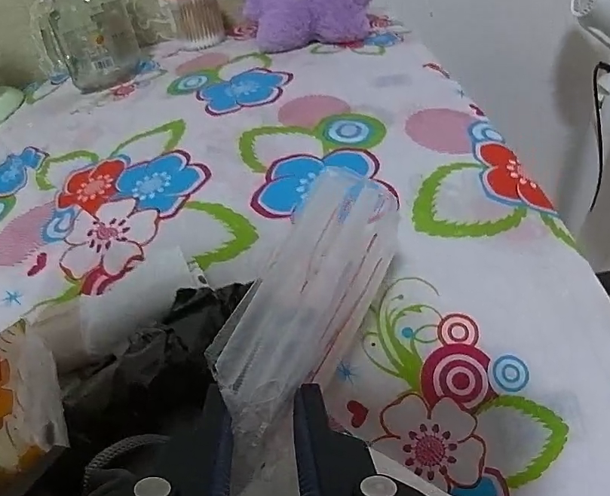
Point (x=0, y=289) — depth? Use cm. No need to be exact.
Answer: 24 cm
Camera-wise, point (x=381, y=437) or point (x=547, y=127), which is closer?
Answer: point (x=381, y=437)
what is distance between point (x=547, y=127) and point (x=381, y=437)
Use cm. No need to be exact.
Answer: 73 cm
